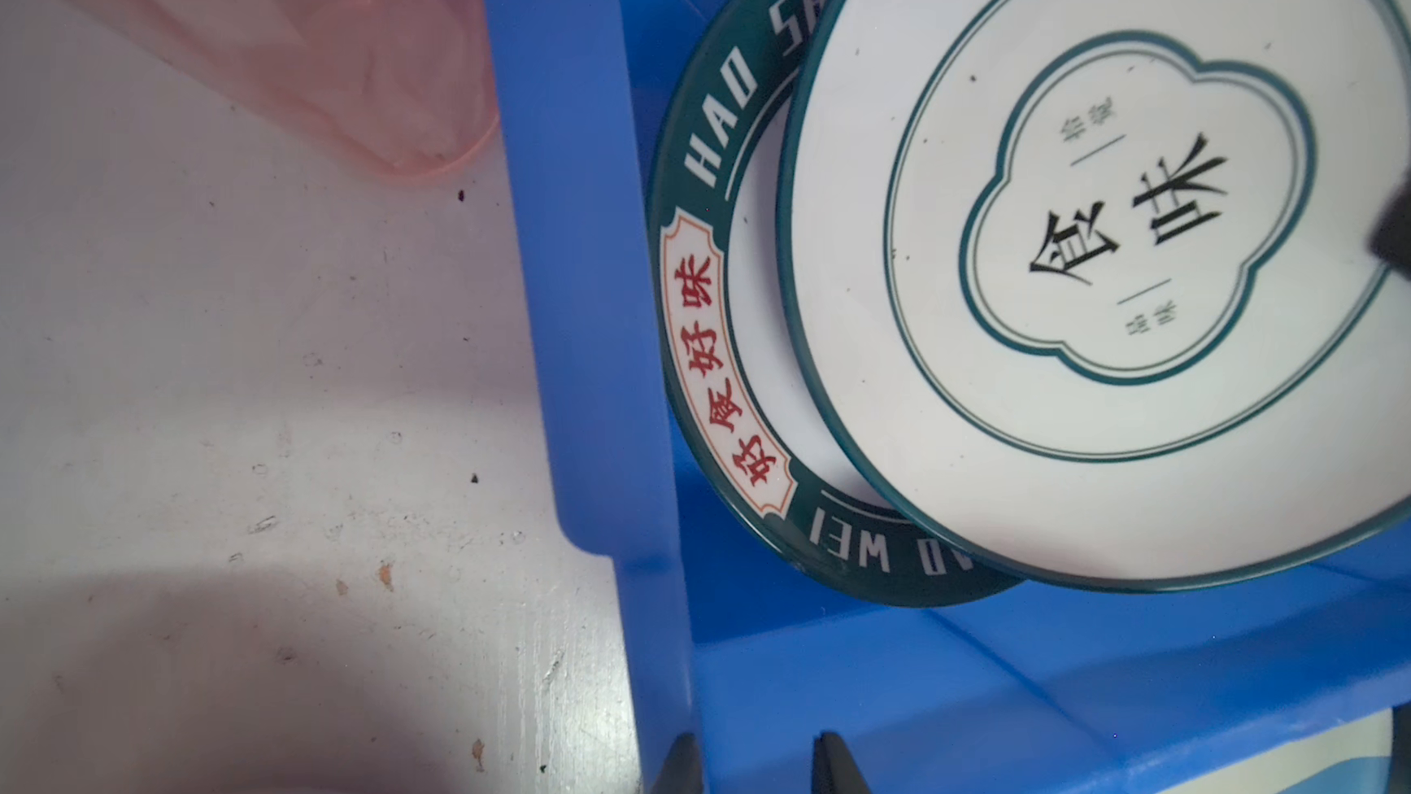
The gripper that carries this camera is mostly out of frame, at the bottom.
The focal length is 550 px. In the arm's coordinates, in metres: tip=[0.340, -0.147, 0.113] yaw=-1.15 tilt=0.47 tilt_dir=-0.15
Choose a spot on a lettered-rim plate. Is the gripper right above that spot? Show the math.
Lettered-rim plate: pixel (773, 460)
Spot straight below the gripper: (674, 586)
Error right in the picture ≈ 0.028 m
Error up in the picture ≈ 0.043 m
Picture right, in the arm's axes = (cos(yaw), sin(yaw)) = (cos(-1.15), sin(-1.15)) = (0.408, -0.913)
Picture up, in the arm's axes = (-sin(yaw), cos(yaw)) = (0.913, 0.408)
Move = error right × picture right + error up × picture up = 0.028 × (0.408, -0.913) + 0.043 × (0.913, 0.408) = (0.051, -0.008) m
New position = tip + move = (0.340, -0.147) + (0.051, -0.008) = (0.391, -0.155) m
Distance to move = √(0.051² + (-0.008)²) = 0.052 m
Lined up (within 0.02 m)? 0.052 ≥ 0.02, so no
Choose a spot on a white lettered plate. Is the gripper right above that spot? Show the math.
White lettered plate: pixel (1125, 368)
Spot straight below the gripper: (674, 586)
Error right in the picture ≈ 0.125 m
Error up in the picture ≈ 0.070 m
Picture right, in the arm's axes = (cos(yaw), sin(yaw)) = (cos(-1.15), sin(-1.15)) = (0.408, -0.913)
Picture up, in the arm's axes = (-sin(yaw), cos(yaw)) = (0.913, 0.408)
Move = error right × picture right + error up × picture up = 0.125 × (0.408, -0.913) + 0.070 × (0.913, 0.408) = (0.115, -0.086) m
New position = tip + move = (0.340, -0.147) + (0.115, -0.086) = (0.455, -0.233) m
Distance to move = √(0.115² + (-0.086)²) = 0.144 m
Lined up (within 0.02 m)? 0.144 ≥ 0.02, so no
